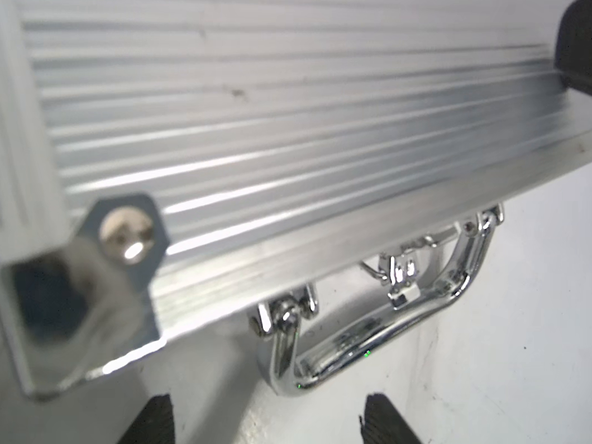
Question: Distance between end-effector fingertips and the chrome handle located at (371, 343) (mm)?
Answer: 59 mm

